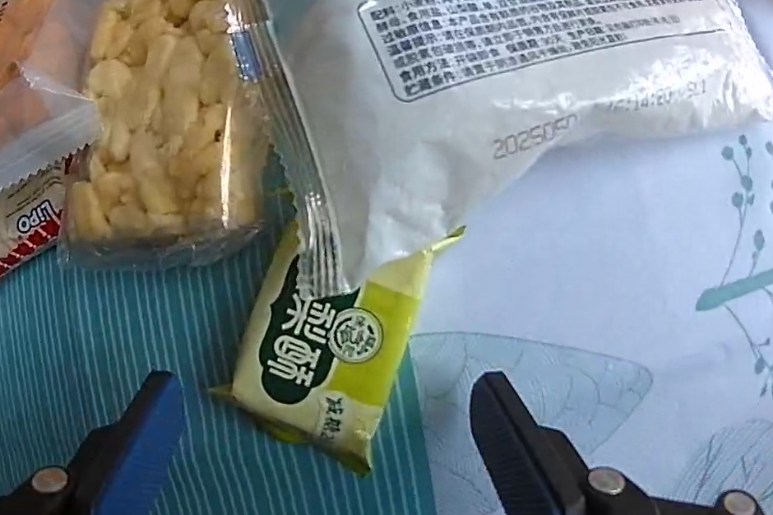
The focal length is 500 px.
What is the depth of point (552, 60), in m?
0.119
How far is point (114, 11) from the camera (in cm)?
14.4
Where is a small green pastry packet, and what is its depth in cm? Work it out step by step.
Position in the image: (317, 364)
Edge pixels: (257, 299), (404, 352)
Size in the image = √((404 − 257)² + (352 − 299)²) = 156 px
Physical size ≈ 4.3 cm
Depth = focal length × physical size ÷ size in the image = 500 × 4.3 ÷ 156 = 13.8 cm
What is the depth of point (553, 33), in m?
0.123
